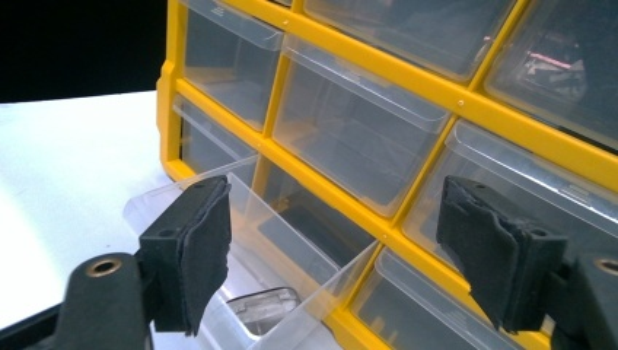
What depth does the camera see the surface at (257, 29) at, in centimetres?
About 22.1 cm
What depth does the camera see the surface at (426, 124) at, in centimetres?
About 16.7 cm
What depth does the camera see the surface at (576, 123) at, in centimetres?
About 13.6 cm
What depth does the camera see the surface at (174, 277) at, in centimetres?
About 6.5 cm
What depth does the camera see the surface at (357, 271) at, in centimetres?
About 21.7 cm
